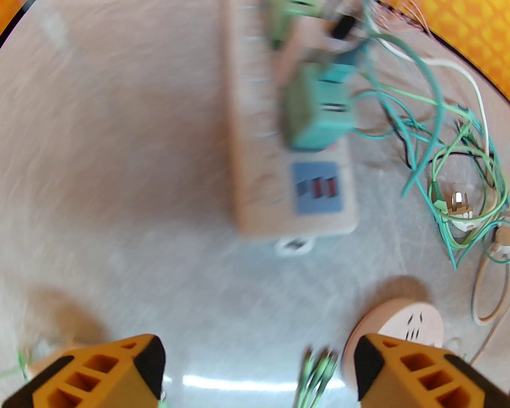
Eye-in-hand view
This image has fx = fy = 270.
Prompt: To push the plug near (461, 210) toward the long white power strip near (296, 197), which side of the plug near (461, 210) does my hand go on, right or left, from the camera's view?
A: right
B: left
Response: A

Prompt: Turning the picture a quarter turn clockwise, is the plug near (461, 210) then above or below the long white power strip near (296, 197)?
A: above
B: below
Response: B

